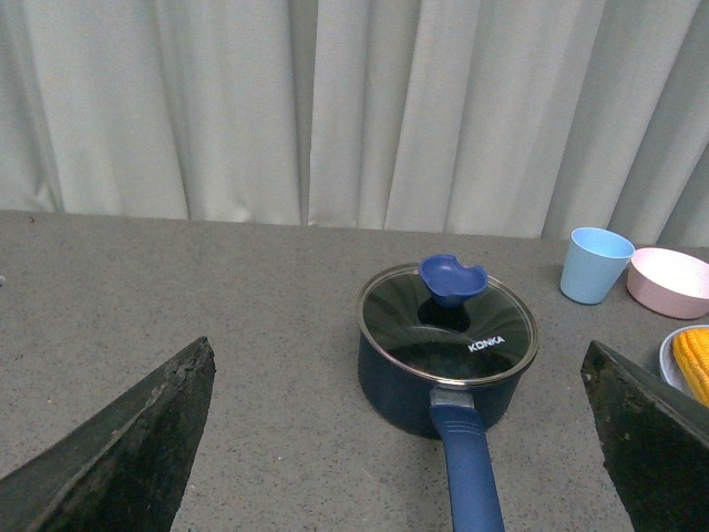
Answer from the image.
The distance between the lens and the pot near [443, 382] is 35 cm.
The segment joining the surface at [201, 296] and the pot near [443, 382] has a length of 34 cm.
From where the picture was taken, the surface at [650, 59] is about 59 cm away.
Along the camera's viewing axis, the surface at [476, 105] is 63 cm out.
From the lens, the surface at [201, 296] is about 56 cm away.
